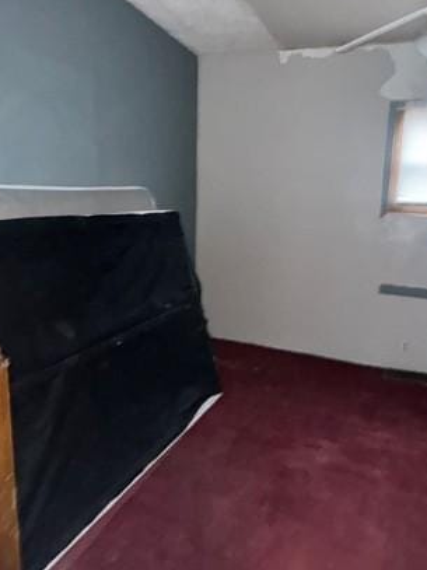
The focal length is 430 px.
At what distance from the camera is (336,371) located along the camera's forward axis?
3.38 meters

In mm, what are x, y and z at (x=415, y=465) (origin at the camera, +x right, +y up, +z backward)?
(1070, -951, -2212)

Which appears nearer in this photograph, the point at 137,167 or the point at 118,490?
the point at 118,490

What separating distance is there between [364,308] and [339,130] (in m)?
1.43

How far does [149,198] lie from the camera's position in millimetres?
2895

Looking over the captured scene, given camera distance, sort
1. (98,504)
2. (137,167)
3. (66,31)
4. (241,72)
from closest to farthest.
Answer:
(98,504)
(66,31)
(137,167)
(241,72)

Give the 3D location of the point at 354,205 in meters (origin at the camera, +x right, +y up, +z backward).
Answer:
(1.14, 0.64, -3.35)

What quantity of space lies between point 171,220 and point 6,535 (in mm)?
2064

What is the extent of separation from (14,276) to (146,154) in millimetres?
1604

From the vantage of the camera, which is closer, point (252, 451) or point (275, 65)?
point (252, 451)

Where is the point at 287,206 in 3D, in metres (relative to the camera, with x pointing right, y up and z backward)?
(0.64, 0.66, -3.58)

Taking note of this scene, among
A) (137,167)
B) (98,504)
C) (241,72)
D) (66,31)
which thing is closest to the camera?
(98,504)

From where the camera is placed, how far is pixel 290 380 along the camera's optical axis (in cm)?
323

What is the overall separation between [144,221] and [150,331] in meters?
0.67

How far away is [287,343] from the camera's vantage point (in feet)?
12.4

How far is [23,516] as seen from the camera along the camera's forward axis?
5.33ft

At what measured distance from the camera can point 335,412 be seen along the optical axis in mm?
2767

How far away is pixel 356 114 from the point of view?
10.7ft

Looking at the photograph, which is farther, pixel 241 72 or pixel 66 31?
pixel 241 72

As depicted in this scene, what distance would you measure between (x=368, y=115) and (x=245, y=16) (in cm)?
115

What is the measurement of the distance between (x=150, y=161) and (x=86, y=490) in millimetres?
2196

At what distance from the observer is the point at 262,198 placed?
12.0 feet

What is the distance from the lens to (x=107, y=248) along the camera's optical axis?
2355mm
